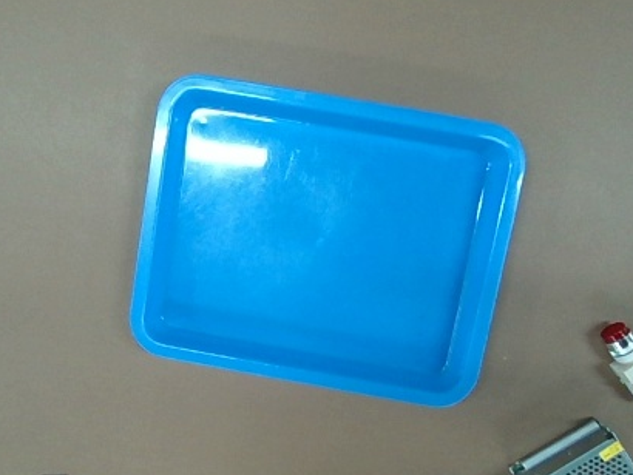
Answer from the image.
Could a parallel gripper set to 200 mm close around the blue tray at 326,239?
no
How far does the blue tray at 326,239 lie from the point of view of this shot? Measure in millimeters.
~575 mm
